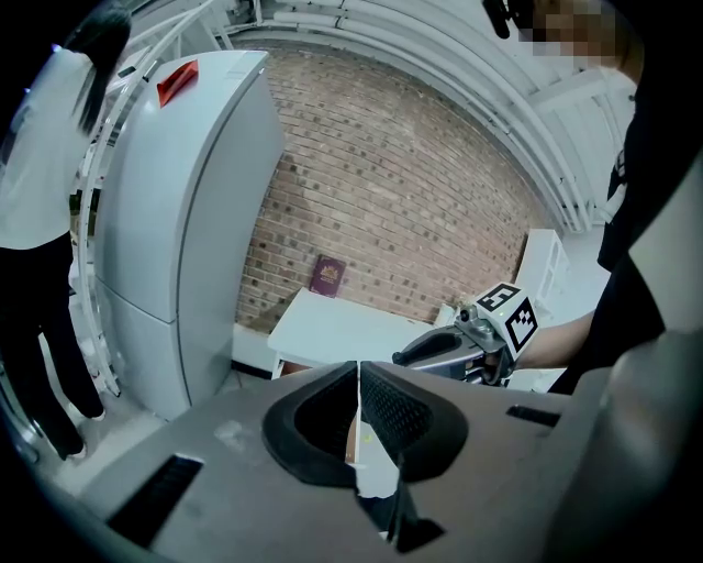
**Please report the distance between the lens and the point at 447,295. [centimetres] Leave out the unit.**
113.5

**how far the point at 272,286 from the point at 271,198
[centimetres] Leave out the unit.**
49.9

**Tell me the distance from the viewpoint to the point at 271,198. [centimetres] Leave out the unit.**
80.2

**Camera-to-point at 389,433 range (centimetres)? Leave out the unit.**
6.7

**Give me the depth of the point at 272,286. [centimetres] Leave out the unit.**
91.4

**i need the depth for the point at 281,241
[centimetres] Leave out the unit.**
86.6

